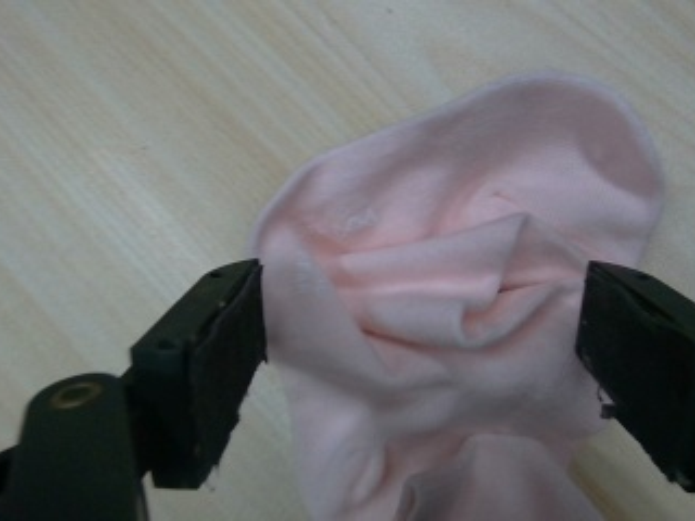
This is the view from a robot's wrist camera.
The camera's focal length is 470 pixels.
How far is the crumpled pink cloth near (x=485, y=185) to point (x=591, y=233)? [cm]

2.6 centimeters

distance point (x=365, y=311) and point (x=216, y=487)
[cm]

7.3 centimeters

Depth of the crumpled pink cloth near (x=485, y=185) from the viewer? [cm]

10.8 centimeters

Camera-to-point (x=83, y=100) range? [cm]

14.7 centimeters

What is the direct line distance between point (x=656, y=135) and point (x=83, y=100)? [cm]

16.5 centimeters

